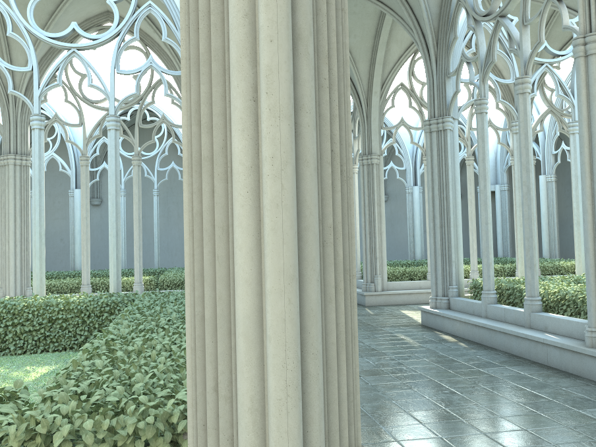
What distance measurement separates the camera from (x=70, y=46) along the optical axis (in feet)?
33.8

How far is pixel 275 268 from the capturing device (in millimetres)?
2090

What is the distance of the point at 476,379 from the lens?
22.9 feet

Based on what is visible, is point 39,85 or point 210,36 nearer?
point 210,36

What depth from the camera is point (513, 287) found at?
974cm

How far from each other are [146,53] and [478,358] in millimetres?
11423

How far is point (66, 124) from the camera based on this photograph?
14.8 metres

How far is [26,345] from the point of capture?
903 centimetres

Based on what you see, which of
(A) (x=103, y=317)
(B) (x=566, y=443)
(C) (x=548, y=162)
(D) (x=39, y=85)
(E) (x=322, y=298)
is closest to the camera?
(E) (x=322, y=298)

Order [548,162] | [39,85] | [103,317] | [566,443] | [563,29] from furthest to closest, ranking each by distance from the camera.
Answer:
[548,162] → [39,85] → [103,317] → [563,29] → [566,443]

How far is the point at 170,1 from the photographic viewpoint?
10.6 meters

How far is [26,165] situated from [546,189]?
58.4 ft

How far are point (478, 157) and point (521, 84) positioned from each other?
1.60 meters

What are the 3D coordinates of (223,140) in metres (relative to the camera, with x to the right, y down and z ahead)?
(-0.29, -0.32, 2.26)

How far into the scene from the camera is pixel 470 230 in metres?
16.6

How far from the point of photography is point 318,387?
2.20 m

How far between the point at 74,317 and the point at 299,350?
802 cm

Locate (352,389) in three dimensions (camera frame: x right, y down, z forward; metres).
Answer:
(0.22, 0.68, 2.39)

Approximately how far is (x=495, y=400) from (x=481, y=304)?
4036 mm

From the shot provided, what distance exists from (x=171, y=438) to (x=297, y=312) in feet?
3.50

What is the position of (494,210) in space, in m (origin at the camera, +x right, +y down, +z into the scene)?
(8.76, -0.57, 26.08)

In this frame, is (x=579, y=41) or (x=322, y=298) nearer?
(x=322, y=298)

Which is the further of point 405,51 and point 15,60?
point 405,51
